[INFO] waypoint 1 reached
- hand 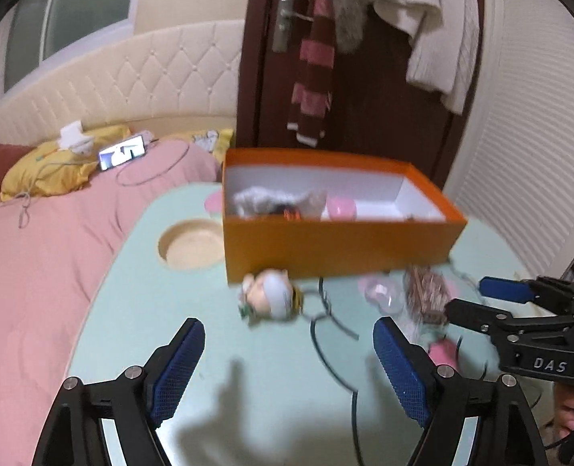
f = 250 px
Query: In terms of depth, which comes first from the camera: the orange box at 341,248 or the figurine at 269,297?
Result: The figurine
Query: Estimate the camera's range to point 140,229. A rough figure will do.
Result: 24 cm
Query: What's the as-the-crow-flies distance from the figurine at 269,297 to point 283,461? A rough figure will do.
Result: 11 cm
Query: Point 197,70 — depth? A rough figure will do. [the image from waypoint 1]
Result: 63 cm
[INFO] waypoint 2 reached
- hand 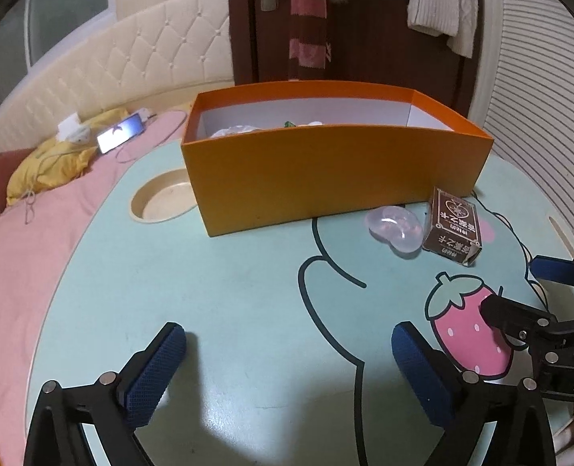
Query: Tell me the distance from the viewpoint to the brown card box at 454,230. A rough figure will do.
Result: 13 cm
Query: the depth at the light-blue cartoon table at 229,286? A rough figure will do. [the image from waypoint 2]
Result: 13 cm
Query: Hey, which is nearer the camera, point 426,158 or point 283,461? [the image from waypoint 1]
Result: Point 283,461
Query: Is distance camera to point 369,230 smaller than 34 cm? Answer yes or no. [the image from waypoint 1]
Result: Yes
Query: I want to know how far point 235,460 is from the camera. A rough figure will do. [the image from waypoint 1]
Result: 9 cm
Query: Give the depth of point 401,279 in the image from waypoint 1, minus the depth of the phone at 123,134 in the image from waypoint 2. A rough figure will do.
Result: -37 cm
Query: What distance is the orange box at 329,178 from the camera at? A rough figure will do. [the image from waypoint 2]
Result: 15 cm
